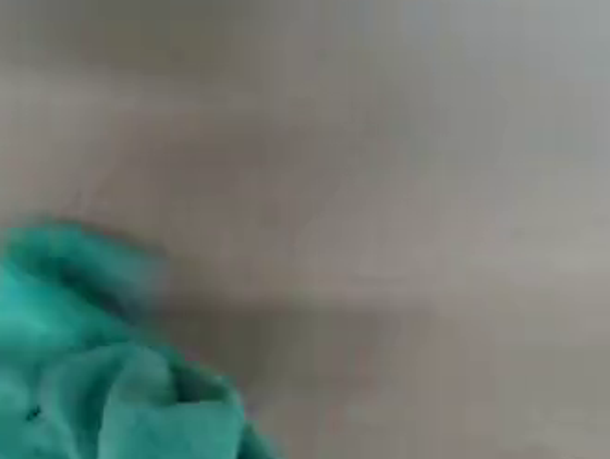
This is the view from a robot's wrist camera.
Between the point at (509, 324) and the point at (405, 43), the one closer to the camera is the point at (405, 43).
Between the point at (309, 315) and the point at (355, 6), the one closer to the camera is the point at (355, 6).
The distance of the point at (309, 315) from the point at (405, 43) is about 8 cm.
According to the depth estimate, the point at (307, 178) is 18 cm from the camera.
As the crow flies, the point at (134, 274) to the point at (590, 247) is 12 cm.
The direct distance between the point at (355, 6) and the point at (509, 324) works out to 10 cm.
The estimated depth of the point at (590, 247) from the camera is 20 cm.
